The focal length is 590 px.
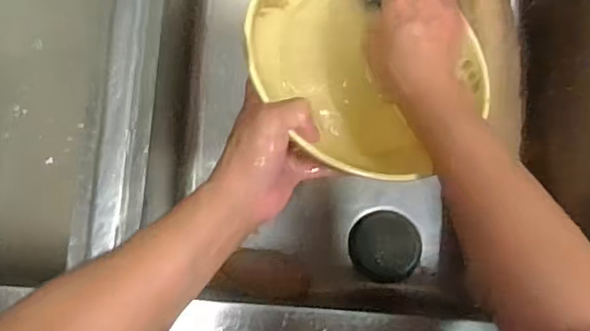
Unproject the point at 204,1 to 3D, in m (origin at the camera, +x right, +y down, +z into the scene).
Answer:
(-0.105, -0.188, 0.685)

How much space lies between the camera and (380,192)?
72.7cm

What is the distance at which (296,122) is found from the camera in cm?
42.7

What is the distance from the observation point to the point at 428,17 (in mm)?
464

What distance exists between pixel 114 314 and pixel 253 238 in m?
0.31

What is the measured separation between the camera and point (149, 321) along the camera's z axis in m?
0.38

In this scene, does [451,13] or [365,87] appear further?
[365,87]

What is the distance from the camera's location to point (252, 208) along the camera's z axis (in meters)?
0.42

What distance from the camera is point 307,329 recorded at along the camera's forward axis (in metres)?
0.43

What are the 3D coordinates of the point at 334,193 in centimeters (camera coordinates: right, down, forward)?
(4.5, 3.3, 68.5)

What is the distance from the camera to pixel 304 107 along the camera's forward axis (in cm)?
43.0

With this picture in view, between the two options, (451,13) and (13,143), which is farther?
(13,143)

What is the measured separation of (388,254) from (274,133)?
0.31 meters

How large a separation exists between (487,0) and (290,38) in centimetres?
25.8

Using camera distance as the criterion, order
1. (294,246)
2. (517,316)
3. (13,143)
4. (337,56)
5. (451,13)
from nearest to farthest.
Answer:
(517,316) < (451,13) < (337,56) < (13,143) < (294,246)

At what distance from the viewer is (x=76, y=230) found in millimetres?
421

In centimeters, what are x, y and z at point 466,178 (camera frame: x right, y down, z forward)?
(11.9, 0.9, 41.3)

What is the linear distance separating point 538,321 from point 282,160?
0.20m

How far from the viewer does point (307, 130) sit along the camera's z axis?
43.3 cm

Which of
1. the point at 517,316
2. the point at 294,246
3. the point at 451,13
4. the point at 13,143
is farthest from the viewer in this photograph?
the point at 294,246

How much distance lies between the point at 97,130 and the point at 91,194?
0.05 meters

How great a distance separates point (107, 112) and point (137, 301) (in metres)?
0.15
